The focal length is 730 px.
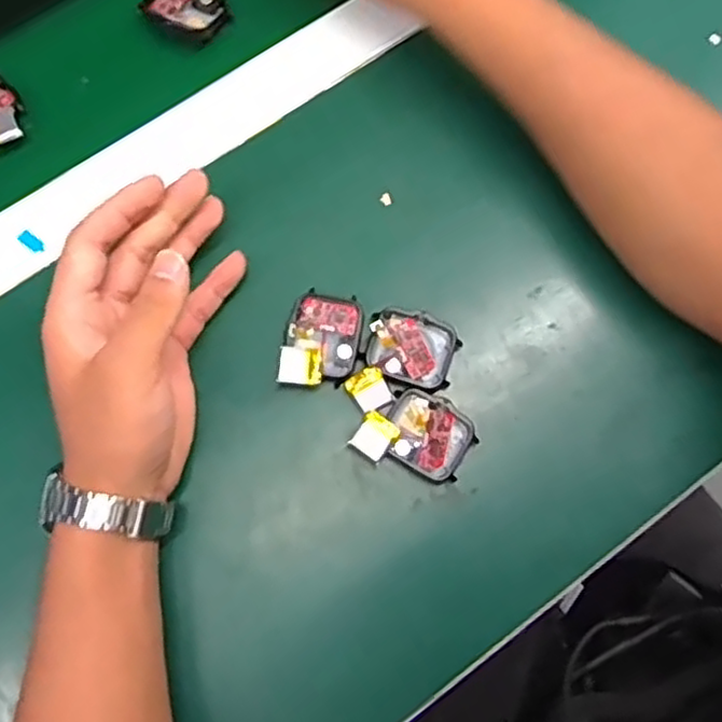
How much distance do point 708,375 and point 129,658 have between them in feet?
1.024

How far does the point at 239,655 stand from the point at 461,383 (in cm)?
17.4

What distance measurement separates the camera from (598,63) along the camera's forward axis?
0.353 meters

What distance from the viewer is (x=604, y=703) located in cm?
41.7

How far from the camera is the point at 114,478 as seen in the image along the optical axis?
309 millimetres

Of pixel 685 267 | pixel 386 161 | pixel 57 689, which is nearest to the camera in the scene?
pixel 57 689

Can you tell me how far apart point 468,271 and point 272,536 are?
0.177 meters

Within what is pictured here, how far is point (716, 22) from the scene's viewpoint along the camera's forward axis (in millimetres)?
434

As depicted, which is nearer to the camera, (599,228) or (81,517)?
(81,517)

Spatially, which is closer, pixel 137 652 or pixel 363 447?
pixel 137 652

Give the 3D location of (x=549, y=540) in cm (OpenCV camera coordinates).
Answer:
(9.4, 9.0, 36.3)

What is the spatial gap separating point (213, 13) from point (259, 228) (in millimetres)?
140

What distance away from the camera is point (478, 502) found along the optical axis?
1.214 ft

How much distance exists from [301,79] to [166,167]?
0.303 feet

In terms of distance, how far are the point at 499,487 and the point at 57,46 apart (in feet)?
1.158

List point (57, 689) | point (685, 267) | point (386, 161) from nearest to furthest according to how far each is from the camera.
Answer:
point (57, 689) < point (685, 267) < point (386, 161)

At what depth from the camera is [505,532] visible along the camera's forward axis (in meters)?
0.366

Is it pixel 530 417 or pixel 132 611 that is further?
pixel 530 417

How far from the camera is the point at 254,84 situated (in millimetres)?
420

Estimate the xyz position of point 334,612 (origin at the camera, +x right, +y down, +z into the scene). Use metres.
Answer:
(-0.013, 0.125, 0.361)

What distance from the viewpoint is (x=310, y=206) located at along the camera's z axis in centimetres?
40.5

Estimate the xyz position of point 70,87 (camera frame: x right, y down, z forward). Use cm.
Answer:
(-16.8, -15.8, 42.1)

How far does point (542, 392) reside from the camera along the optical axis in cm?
38.5
